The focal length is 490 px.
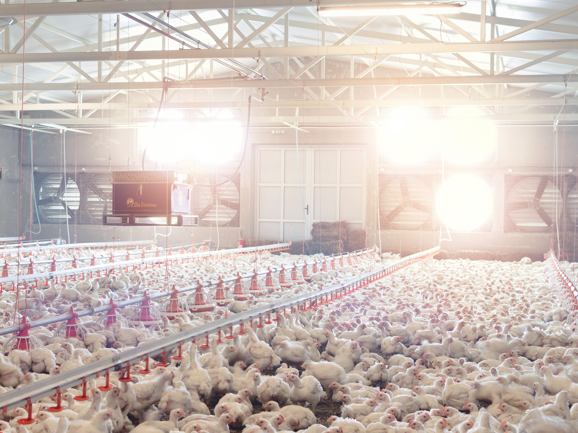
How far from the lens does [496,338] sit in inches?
225

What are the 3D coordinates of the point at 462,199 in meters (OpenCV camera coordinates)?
(6.06, -0.59, 17.21)

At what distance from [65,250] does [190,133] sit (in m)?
6.36

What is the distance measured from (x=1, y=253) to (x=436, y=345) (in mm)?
9710

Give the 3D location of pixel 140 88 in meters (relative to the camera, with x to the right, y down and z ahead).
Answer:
(-3.28, -2.83, 10.78)

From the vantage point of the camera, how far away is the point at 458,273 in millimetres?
12127

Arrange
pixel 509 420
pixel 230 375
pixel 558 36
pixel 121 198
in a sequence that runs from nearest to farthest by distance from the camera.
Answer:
pixel 509 420
pixel 230 375
pixel 121 198
pixel 558 36

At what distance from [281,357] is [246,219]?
13.3 meters

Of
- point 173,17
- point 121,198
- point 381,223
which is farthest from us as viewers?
point 381,223

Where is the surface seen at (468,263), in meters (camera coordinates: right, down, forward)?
(5.35, 1.42, 14.71)

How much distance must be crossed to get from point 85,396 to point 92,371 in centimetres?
21

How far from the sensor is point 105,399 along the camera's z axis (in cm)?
339

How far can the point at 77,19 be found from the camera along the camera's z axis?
407 inches

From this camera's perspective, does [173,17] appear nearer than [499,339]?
No

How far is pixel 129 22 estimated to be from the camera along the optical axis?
37.6 feet

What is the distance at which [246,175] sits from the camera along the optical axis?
18326 millimetres

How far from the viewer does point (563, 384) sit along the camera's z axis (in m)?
4.19

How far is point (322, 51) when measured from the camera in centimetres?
823

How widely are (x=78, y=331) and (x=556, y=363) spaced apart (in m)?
5.03

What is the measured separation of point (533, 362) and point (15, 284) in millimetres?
8151

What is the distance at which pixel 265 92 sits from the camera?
9995 mm

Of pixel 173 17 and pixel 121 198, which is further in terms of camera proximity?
pixel 173 17

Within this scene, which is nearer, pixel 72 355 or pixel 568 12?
pixel 72 355
